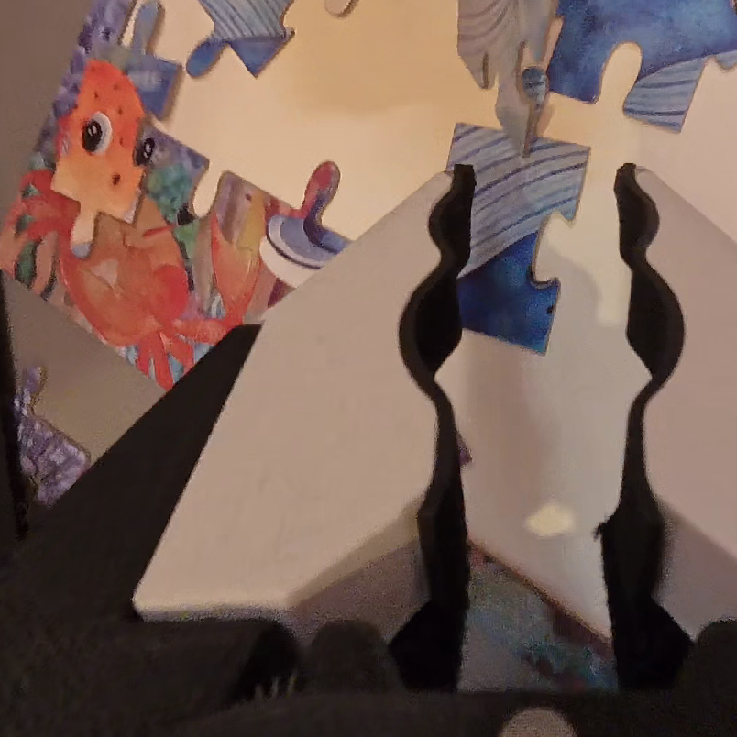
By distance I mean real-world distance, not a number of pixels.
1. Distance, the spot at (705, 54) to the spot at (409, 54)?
7.3 cm.
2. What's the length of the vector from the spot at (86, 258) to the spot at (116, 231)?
1.3 cm.
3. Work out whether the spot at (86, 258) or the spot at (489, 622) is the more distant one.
The spot at (86, 258).
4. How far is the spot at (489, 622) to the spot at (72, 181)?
17.2 cm.
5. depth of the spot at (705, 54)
13.5 cm.
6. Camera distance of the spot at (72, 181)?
23.9 cm.
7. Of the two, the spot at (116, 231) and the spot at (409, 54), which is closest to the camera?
The spot at (409, 54).
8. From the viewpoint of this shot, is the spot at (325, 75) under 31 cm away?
Yes.
